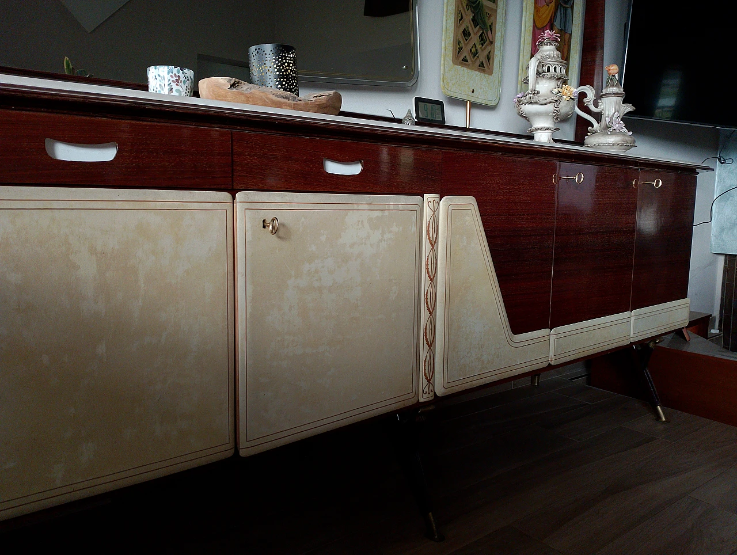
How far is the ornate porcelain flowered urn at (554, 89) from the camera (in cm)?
158.1
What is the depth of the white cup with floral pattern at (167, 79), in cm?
100.7
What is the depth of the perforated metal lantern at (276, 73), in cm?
113.2
